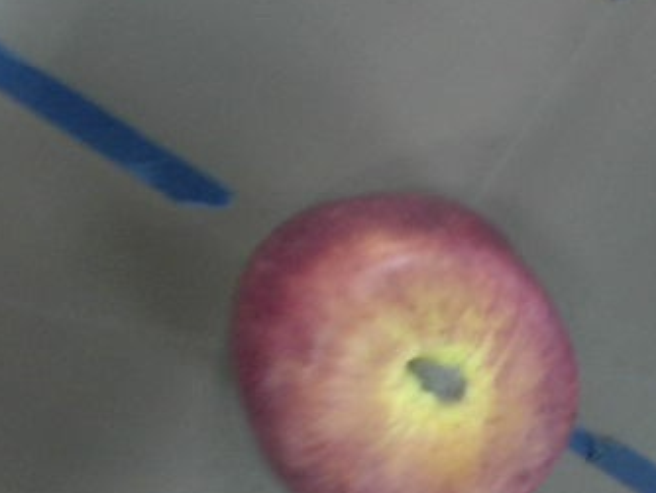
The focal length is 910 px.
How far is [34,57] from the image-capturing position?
0.239 metres

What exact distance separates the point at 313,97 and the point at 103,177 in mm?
60

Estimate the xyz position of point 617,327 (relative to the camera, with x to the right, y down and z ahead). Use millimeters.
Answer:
(85, 24, 262)

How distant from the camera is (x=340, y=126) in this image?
9.72 inches

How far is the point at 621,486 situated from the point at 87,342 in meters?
0.163

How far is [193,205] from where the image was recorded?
248 mm

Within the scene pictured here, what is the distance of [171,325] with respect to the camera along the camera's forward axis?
0.833 feet

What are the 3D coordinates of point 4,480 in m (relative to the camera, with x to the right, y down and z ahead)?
(-0.091, 0.066, 0.260)

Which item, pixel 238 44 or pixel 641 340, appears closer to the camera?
pixel 238 44

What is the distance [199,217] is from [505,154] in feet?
0.282

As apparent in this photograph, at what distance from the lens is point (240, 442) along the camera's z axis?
261mm

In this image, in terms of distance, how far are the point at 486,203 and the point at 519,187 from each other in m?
0.010

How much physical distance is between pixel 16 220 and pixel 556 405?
0.487 feet

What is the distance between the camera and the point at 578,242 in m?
0.257

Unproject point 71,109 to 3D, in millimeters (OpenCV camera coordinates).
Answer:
(-67, -36, 242)

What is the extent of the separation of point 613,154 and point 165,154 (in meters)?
0.124

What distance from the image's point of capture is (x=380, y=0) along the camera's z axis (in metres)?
0.241

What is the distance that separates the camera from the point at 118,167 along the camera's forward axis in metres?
0.245

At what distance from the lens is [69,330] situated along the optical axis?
25.3 cm

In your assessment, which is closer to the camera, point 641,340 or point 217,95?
point 217,95
